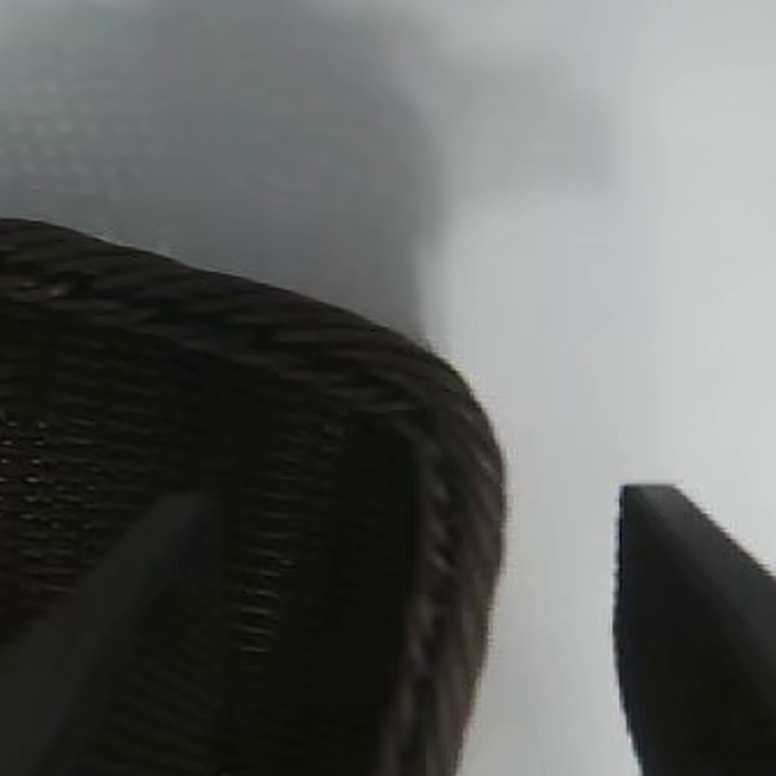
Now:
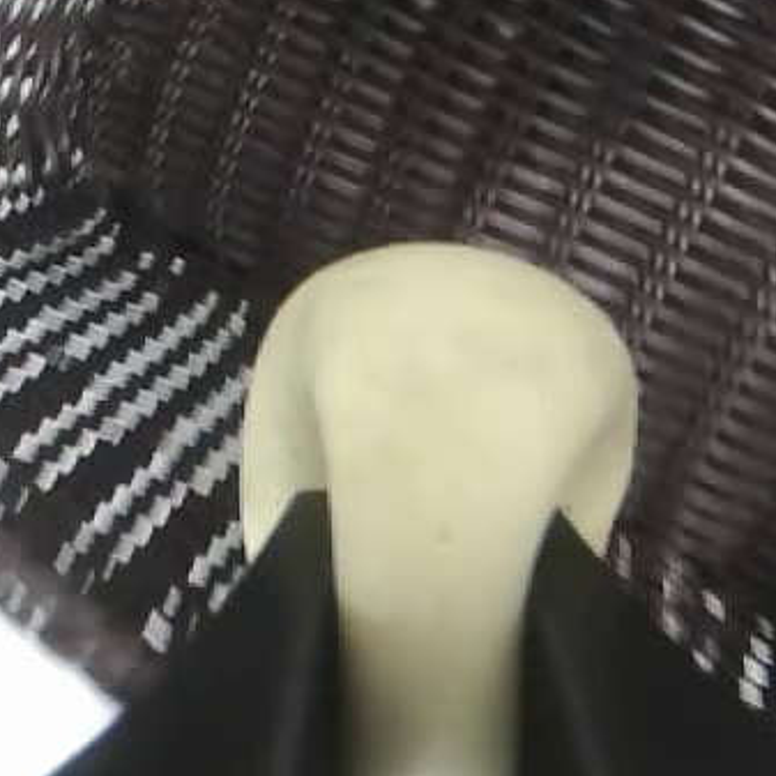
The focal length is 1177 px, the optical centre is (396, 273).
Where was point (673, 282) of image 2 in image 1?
hidden
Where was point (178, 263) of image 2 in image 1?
out of view
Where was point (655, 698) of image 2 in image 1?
on the gripper
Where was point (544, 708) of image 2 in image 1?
on the gripper
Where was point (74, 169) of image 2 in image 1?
out of view
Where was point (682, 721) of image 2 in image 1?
on the gripper
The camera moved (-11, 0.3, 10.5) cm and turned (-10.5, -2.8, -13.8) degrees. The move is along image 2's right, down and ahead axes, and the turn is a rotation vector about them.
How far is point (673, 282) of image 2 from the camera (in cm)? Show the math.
In image 1: hidden, so can't triangulate
Depth ≈ 23.5 cm
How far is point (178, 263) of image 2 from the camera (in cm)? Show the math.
In image 1: out of view, so can't triangulate
Depth ≈ 26.5 cm
